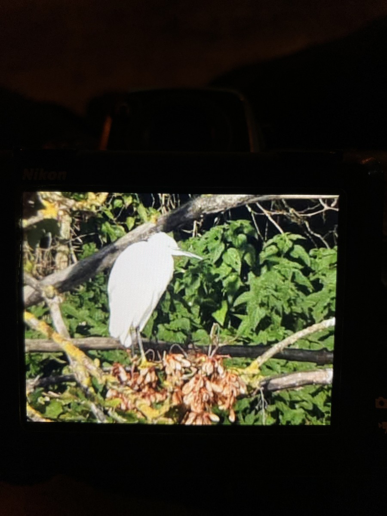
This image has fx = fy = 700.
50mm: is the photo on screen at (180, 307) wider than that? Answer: Yes.
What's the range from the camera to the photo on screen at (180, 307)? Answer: Approximately 147mm.
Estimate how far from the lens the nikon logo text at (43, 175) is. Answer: Approximately 146mm.
